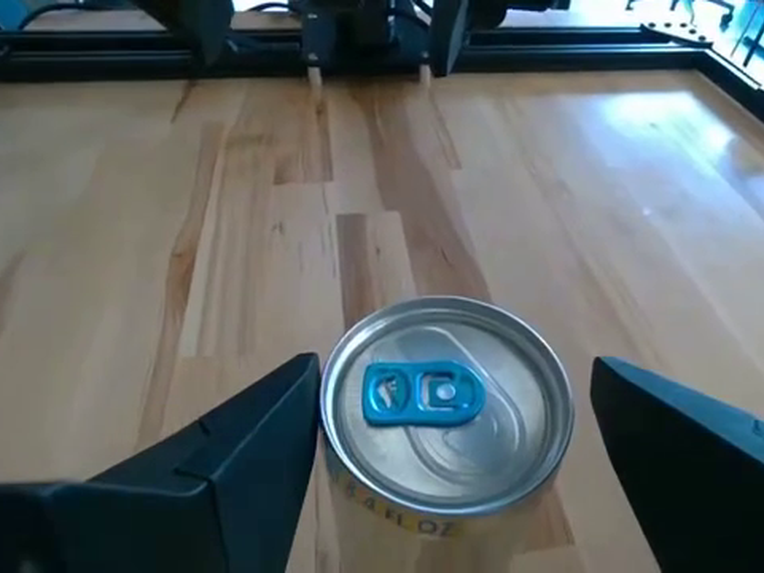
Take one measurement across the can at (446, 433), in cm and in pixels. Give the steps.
Actual size ≈ 4.9 cm
Endpoints: (327, 436), (572, 431)
Apparent size = √((572 - 327)² + (436 - 431)²) = 245 px
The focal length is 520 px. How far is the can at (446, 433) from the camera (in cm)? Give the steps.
Distance = focal length · actual size / apparent size = 520 · 4.9 / 245 = 10.4 cm
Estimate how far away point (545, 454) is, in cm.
10.1
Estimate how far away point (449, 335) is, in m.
0.12
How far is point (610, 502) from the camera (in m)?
0.23
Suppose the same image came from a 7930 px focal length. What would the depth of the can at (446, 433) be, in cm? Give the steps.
Distance = focal length · actual size / apparent size = 7930 · 4.9 / 245 = 158.6 cm
